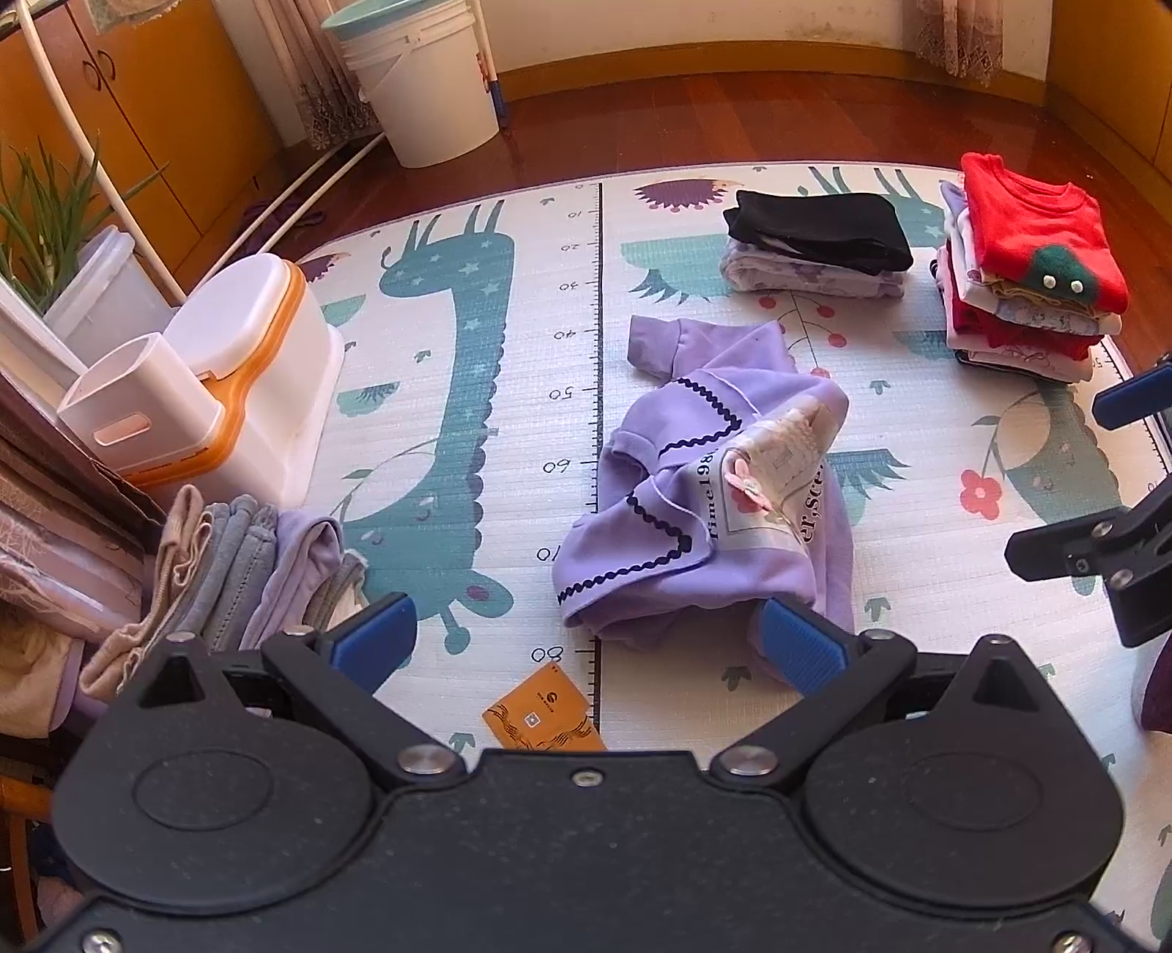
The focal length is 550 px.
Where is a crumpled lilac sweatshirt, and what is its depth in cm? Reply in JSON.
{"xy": [722, 506], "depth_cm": 37.8}
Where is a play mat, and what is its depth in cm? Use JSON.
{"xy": [469, 411], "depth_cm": 65.6}
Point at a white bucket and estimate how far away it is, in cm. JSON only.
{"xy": [422, 81], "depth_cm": 96.1}
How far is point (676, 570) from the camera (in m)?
0.396
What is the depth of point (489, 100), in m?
1.116
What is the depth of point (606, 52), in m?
1.176
